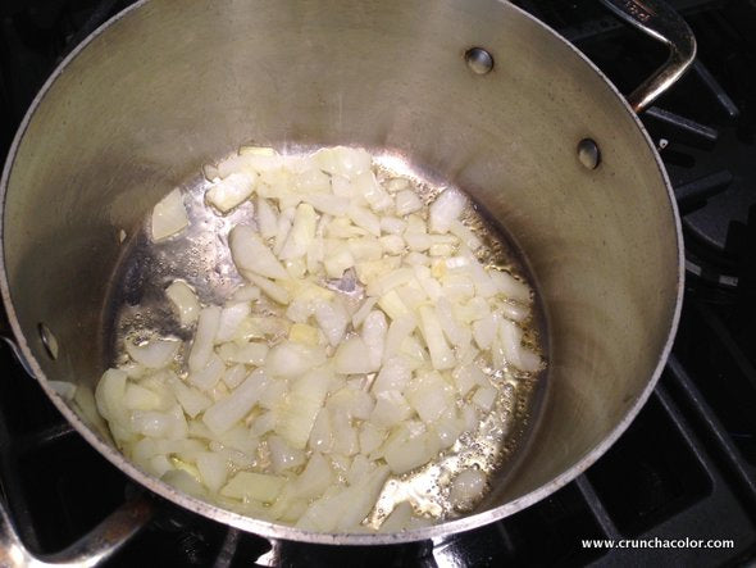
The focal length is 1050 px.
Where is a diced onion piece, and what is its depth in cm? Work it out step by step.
Location: (345, 504)
Opposite edges: (304, 527), (388, 473)
Size in the image = √((388 - 304)² + (527 - 473)²) = 100 px
Real size ≈ 3.9 cm
Distance from the camera = focal length · real size / size in the image = 1050 · 3.9 / 100 = 41.0 cm
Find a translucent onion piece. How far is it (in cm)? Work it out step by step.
Location: (169, 216)
Opposite edges: (159, 240), (178, 189)
Size in the image = √((178 - 159)² + (240 - 189)²) = 54 px
Real size ≈ 2.6 cm
Distance from the camera = focal length · real size / size in the image = 1050 · 2.6 / 54 = 50.6 cm
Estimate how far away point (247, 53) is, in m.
0.484
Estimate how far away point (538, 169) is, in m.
0.496
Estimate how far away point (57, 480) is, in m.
0.422
